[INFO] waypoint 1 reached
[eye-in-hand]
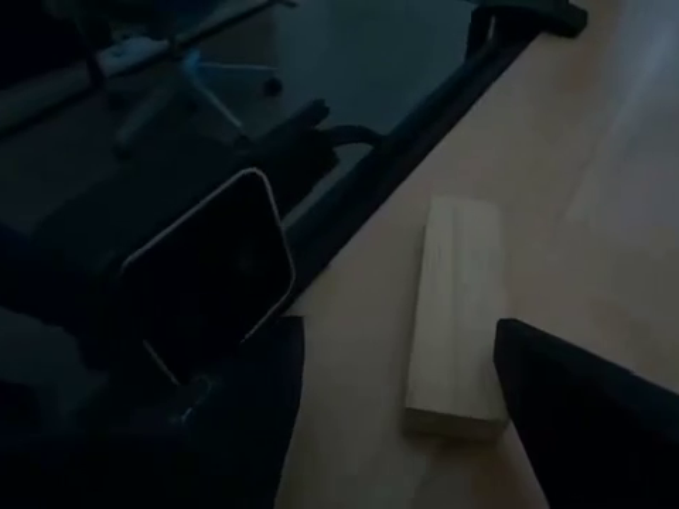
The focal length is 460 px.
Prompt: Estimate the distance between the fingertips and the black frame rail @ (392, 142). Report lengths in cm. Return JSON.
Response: {"estimate_cm": 11}

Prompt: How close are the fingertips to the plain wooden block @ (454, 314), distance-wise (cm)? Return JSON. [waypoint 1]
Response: {"estimate_cm": 2}

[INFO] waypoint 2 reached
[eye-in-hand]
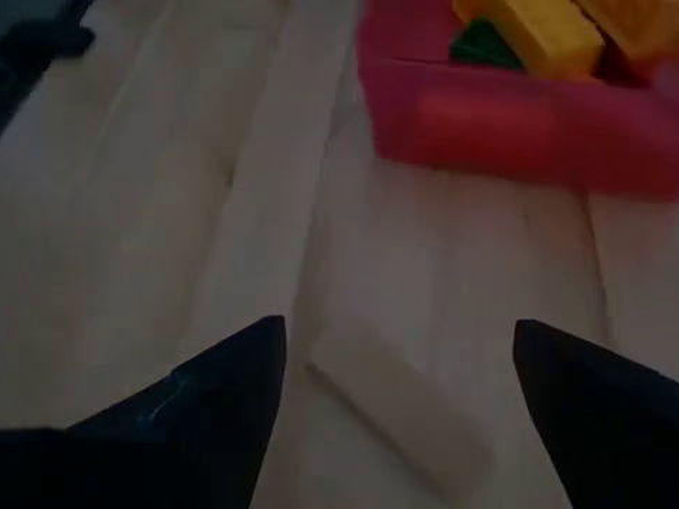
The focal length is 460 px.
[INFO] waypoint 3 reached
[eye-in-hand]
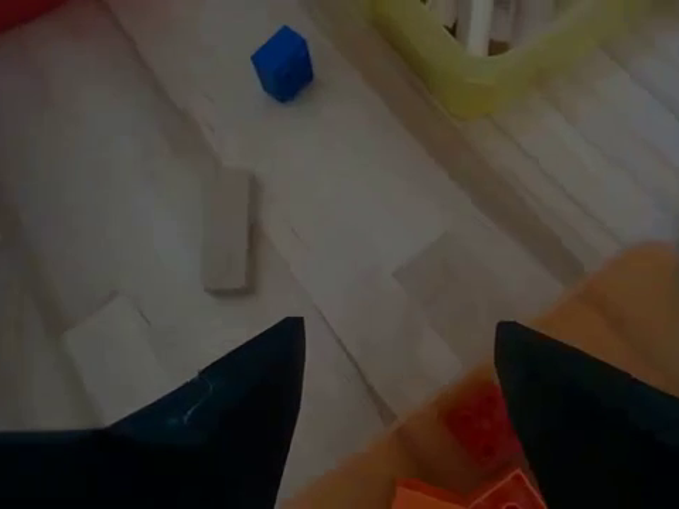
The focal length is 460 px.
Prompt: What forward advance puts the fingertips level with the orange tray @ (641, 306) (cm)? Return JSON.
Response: {"estimate_cm": 14}

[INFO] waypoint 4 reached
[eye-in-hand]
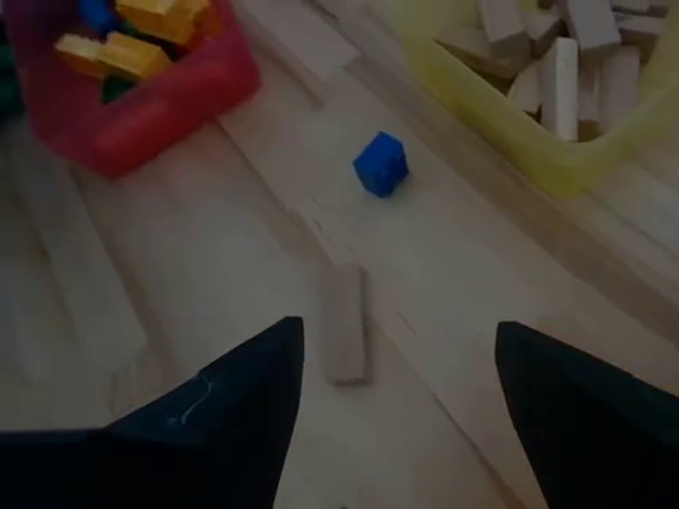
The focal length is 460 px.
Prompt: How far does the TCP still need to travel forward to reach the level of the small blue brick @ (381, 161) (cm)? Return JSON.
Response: {"estimate_cm": 22}

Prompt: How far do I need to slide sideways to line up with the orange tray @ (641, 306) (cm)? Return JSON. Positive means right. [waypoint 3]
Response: {"right_cm": 15}

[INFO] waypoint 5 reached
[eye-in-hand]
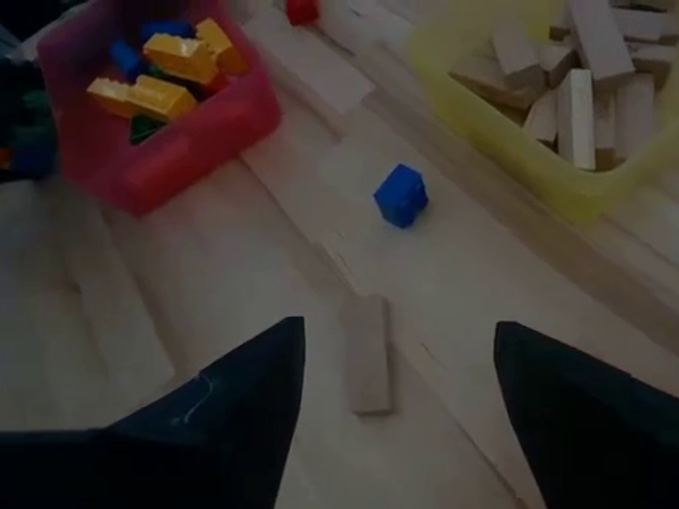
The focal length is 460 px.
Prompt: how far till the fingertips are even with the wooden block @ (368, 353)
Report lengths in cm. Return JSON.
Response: {"estimate_cm": 16}

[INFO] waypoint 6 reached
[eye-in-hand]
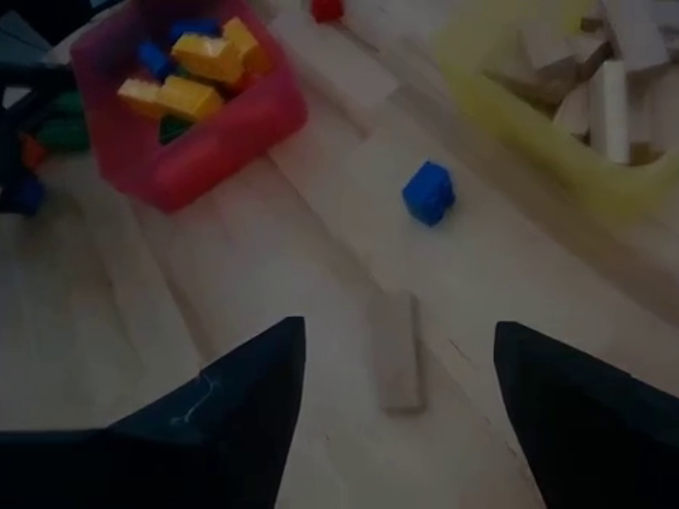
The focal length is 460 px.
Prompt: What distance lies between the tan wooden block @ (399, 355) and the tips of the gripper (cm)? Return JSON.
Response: {"estimate_cm": 19}

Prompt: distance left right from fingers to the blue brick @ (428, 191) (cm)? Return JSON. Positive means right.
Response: {"right_cm": 3}

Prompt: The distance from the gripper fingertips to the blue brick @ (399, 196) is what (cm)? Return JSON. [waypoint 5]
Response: {"estimate_cm": 22}

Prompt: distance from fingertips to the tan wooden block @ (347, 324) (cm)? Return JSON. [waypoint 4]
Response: {"estimate_cm": 18}

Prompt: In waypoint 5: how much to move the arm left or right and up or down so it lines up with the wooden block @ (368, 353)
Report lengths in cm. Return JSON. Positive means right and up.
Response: {"right_cm": -1, "up_cm": -10}

